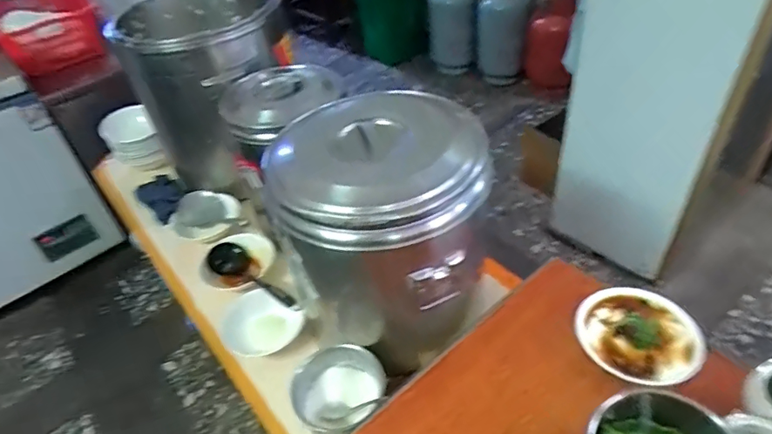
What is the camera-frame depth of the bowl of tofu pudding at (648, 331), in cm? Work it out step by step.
Opposite edges: (576, 337), (705, 337)
Real size parallel to the image plane ~ 20.2 cm
Size in the image = 705 - 576 = 129 px
Focal length ~ 490 px
Depth = focal length * real size / size in the image = 490 * 20.2 / 129 = 76.7 cm
